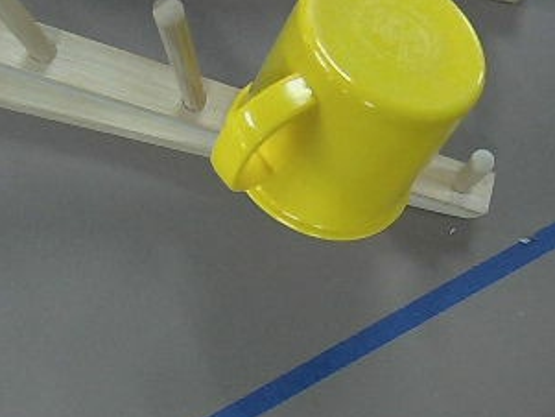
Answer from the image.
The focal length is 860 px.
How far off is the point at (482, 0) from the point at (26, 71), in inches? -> 7.9 inches
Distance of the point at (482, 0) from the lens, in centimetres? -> 39.1 centimetres
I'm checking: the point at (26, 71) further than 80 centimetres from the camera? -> no
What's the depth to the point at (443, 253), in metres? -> 0.368 metres
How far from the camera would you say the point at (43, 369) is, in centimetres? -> 35.7 centimetres
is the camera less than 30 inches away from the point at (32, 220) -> yes
